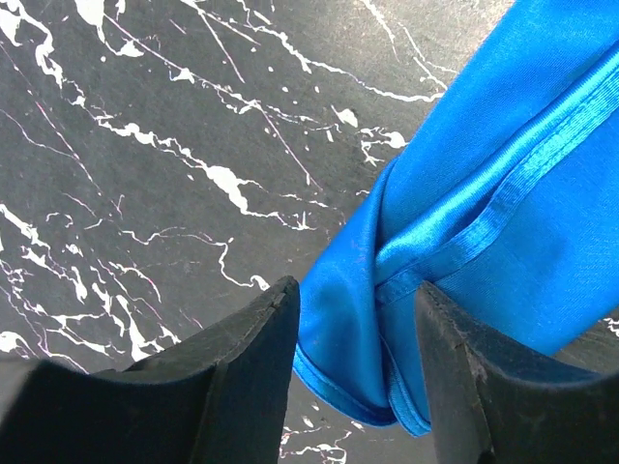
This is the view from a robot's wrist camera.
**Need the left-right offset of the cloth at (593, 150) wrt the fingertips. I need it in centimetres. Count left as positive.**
-7.3

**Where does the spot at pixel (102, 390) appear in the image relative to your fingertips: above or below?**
below

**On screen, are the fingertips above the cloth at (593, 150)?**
no

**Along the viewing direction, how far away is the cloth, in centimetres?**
12.7

